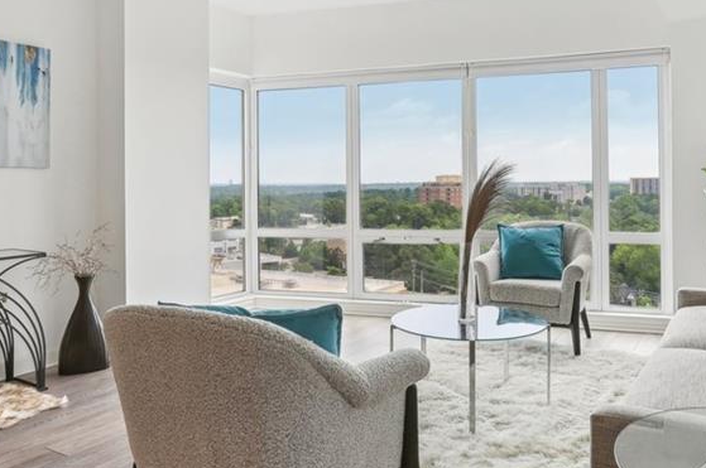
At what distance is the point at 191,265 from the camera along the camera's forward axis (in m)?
4.78

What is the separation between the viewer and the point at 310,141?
6239mm

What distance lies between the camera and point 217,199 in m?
6.12

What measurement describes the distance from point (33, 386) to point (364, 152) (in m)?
3.31

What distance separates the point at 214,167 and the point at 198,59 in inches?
57.0

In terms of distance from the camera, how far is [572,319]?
4.24 m

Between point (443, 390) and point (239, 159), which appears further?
point (239, 159)

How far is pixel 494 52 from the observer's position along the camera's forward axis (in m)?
5.30

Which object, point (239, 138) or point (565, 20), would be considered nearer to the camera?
point (565, 20)

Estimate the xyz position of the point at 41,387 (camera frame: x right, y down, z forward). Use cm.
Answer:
(-167, 82, 375)

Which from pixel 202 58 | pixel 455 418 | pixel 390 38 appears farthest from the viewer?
pixel 390 38

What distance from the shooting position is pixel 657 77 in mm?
4958

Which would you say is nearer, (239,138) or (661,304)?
(661,304)

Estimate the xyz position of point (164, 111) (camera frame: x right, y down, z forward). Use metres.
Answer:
(-1.26, -0.83, 4.52)

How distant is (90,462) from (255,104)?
413cm

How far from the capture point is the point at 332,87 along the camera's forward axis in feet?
20.0

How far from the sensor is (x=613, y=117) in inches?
201

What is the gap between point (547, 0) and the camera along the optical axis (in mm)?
5070

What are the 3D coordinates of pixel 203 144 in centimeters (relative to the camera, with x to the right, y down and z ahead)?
(-107, -66, 485)

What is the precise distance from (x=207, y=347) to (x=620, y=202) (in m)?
4.35

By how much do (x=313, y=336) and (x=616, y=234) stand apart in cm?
392

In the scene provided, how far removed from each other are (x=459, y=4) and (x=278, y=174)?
2.30 m

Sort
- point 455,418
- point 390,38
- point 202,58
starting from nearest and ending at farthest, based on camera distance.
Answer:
point 455,418 → point 202,58 → point 390,38
